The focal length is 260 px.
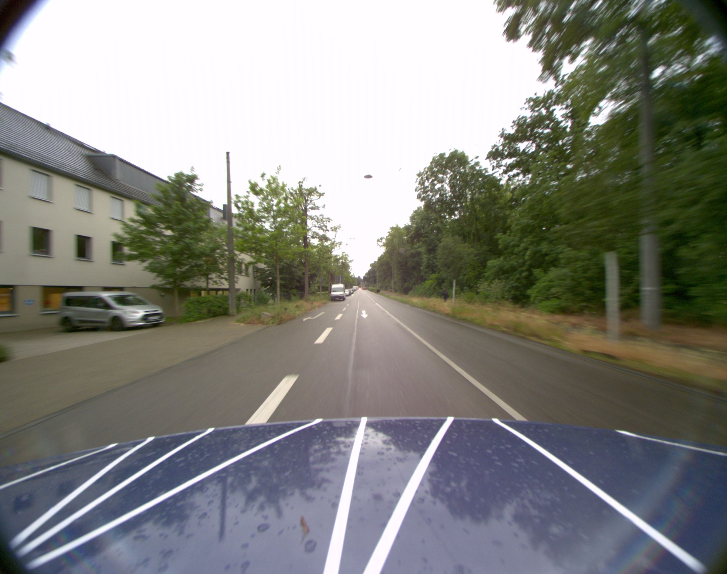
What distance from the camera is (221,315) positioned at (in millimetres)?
16471

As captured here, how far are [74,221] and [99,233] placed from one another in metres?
1.26

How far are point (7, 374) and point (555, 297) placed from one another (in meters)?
23.2

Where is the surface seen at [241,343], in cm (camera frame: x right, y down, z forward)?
(-424, 184, 877)

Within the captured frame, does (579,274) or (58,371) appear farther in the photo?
(579,274)

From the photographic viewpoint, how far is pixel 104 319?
11.1m

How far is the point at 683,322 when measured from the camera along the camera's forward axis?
10.0 metres

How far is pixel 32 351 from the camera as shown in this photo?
811cm

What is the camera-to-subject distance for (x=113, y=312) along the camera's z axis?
36.3ft

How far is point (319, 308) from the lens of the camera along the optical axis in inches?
965

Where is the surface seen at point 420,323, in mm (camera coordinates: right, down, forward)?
(2701, 1632, 12494)

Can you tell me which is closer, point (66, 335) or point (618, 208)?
point (618, 208)

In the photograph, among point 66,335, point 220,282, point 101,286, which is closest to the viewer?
point 66,335

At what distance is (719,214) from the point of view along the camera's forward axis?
8257 millimetres

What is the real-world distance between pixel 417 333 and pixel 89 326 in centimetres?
1424

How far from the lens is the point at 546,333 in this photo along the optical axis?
25.2 ft

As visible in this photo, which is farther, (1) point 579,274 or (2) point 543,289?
(2) point 543,289

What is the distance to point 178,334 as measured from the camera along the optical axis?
10.5 meters

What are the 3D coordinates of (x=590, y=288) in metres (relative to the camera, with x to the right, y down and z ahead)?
(10.90, -0.06, 12.34)

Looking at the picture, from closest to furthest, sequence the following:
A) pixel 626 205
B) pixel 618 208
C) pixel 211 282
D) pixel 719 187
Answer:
1. pixel 626 205
2. pixel 618 208
3. pixel 719 187
4. pixel 211 282

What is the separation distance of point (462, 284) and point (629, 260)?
817 inches

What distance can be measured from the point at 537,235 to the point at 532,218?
1.48 m

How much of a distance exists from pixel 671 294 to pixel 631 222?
9.67m
